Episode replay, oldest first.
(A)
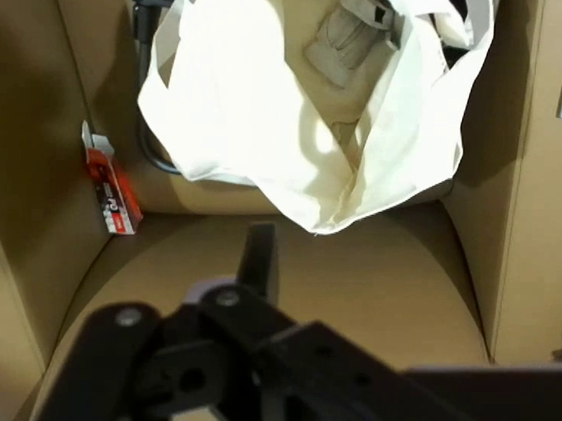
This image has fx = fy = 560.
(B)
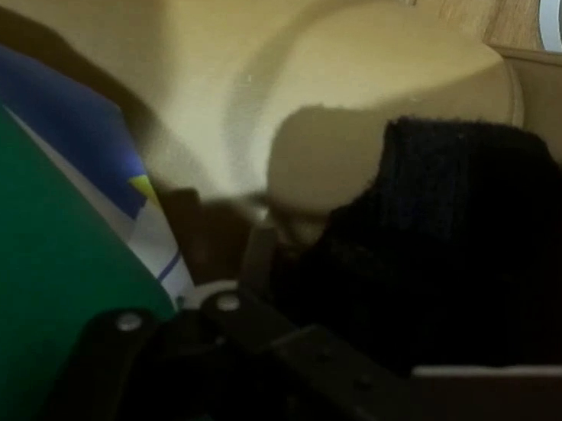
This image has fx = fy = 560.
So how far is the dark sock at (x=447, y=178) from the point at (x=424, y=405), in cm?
8.8
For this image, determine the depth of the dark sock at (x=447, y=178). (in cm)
15.2
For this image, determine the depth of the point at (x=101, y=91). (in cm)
19.3
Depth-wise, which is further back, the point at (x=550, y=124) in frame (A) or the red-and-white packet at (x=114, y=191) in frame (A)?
red-and-white packet at (x=114, y=191) in frame (A)
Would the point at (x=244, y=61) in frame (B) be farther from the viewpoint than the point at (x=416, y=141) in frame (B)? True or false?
True.
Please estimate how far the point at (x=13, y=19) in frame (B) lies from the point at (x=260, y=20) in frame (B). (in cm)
8.2
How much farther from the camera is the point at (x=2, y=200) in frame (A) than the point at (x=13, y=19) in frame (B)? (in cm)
46.9
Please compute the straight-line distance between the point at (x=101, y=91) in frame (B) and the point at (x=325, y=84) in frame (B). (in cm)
8.0
